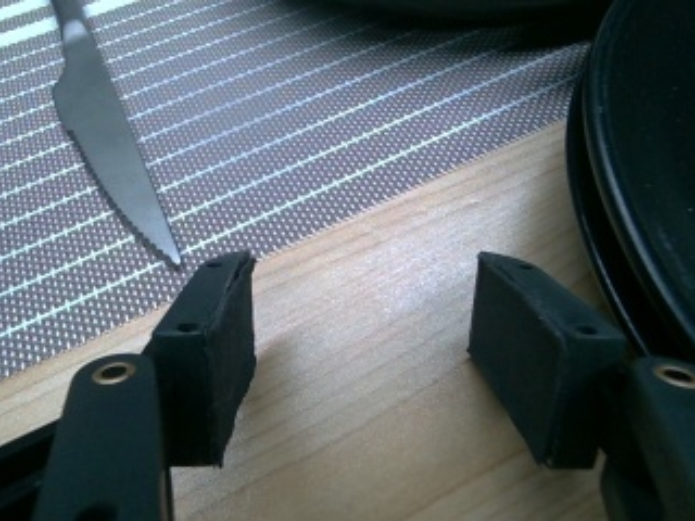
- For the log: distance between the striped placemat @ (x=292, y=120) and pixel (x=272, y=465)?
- Somewhere around 10.5 centimetres.
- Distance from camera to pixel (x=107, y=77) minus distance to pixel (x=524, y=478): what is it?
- The gap is 7.3 centimetres.
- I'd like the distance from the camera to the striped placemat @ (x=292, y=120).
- Looks like 15.3 centimetres.
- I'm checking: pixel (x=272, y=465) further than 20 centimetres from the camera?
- No
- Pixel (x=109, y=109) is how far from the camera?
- It's roughly 15.8 centimetres from the lens.
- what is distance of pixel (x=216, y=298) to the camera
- Approximately 7.5 centimetres.
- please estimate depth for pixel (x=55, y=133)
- Its depth is about 15.4 centimetres.
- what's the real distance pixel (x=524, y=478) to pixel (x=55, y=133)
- Estimated: 17.1 centimetres.
